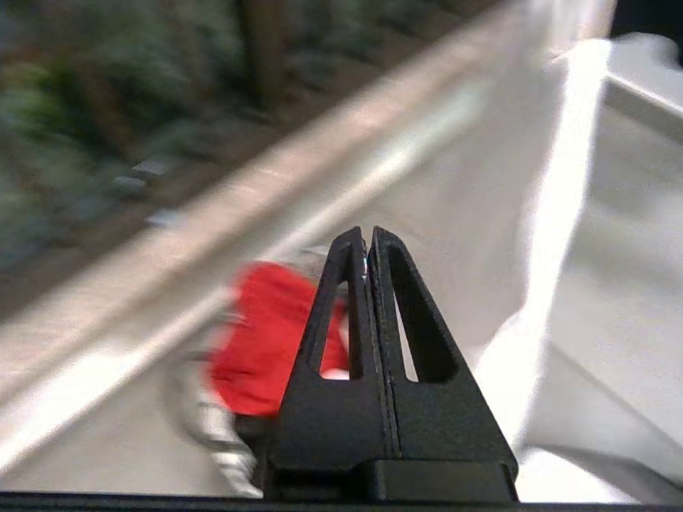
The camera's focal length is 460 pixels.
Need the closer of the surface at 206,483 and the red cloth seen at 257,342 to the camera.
The red cloth seen at 257,342.
